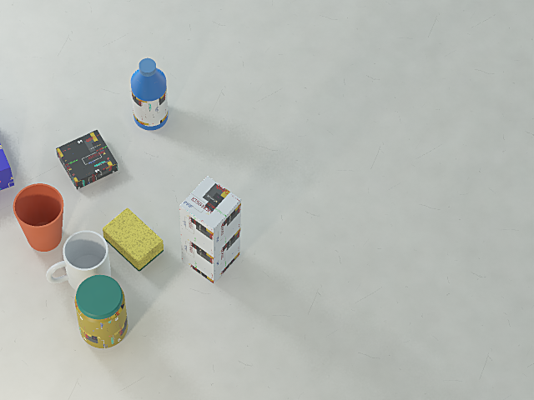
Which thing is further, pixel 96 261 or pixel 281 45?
pixel 281 45

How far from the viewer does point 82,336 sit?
2.793 metres

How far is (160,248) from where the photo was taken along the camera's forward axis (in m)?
2.868

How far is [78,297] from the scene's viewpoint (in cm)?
269.8

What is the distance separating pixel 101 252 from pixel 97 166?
17.2 centimetres

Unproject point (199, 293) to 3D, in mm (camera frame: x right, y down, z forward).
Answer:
(-116, 162, 2850)

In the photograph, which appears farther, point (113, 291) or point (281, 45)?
point (281, 45)

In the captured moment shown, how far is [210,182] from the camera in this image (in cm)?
272.4

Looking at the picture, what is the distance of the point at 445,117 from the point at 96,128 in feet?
2.096

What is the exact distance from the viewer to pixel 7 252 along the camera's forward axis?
2.878 metres

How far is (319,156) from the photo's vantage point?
298.7cm

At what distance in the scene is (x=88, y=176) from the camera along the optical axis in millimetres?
2923

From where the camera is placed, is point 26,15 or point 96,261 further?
point 26,15

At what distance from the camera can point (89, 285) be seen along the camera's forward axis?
2.709 meters

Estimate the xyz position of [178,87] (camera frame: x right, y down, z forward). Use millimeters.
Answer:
(-164, -208, 3050)

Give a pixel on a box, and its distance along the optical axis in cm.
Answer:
(87,159), 293.9 cm

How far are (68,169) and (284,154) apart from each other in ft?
1.279

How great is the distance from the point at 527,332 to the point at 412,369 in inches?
8.38
